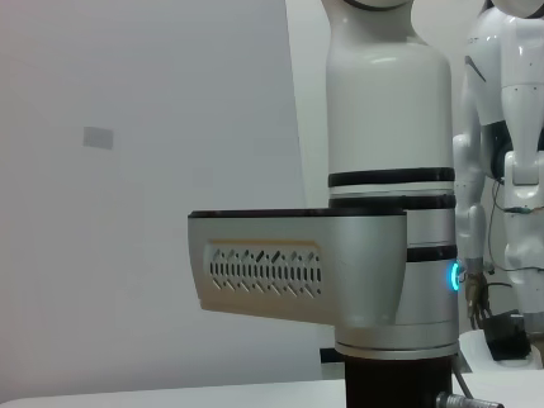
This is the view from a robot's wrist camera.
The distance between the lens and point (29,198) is 80 centimetres.
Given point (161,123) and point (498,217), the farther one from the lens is point (498,217).
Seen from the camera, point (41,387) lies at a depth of 83 centimetres.
